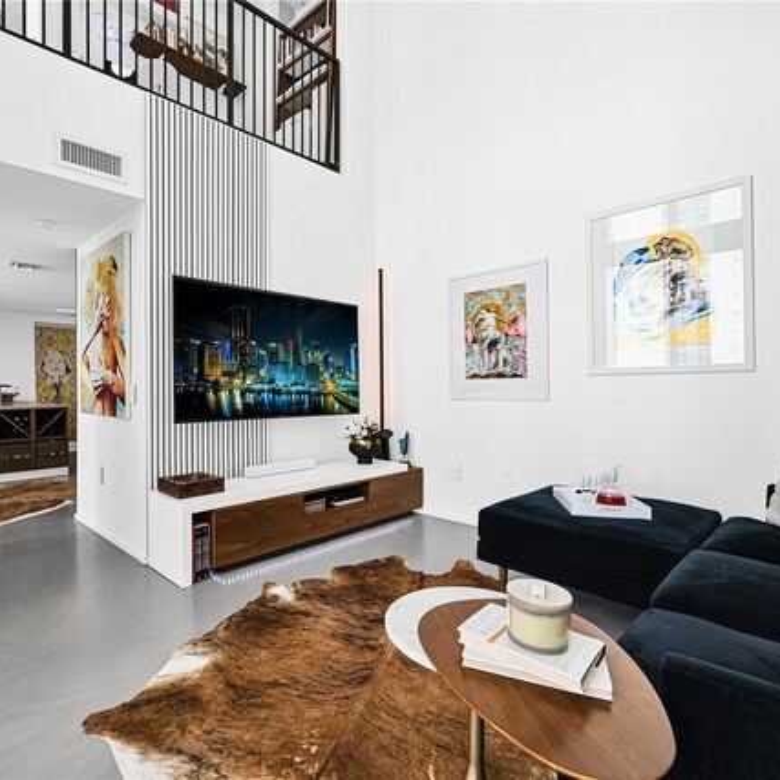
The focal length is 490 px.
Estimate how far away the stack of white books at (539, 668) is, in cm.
109.6
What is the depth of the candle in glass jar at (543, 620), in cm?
109.9
